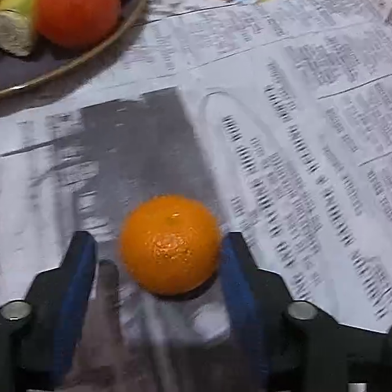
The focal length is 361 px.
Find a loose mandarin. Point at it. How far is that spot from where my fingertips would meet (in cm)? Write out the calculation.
Where the fingertips would meet: at (158, 255), depth ≈ 12.9 cm
Loose mandarin: at (170, 245), depth ≈ 11.5 cm
Forward = object depth − fingertip depth = 11.5 − 12.9 = -1.4 cm
Right of the fingertips ≈ 0.4 cm
Down from the fingertips ≈ -0.7 cm
Straight-line distance = √(forward² + right² + down²) = √((-1.4)² + 0.4² + (-0.7)²) = 1.6 cm
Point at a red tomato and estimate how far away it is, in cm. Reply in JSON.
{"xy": [79, 4], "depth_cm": 17.4}
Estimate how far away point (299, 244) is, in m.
0.138
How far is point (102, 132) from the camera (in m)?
0.178
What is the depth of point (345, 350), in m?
0.061
